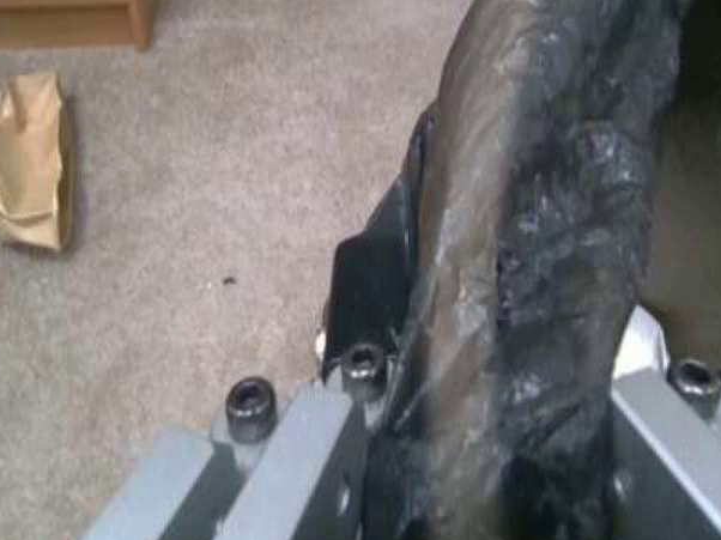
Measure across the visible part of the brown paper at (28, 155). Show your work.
Real size ~ 19.4 cm
Endpoints: (28, 74), (28, 246)
Size in the image = 246 - 74 = 172 px
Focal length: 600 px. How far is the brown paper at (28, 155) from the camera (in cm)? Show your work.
Depth = focal length * real size / size in the image = 600 * 19.4 / 172 = 67.7 cm
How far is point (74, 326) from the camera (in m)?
0.619
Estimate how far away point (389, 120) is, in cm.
83.8
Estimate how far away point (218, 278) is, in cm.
66.6
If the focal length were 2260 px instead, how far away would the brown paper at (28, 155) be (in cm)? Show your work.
Depth = focal length * real size / size in the image = 2260 * 19.4 / 172 = 254.9 cm
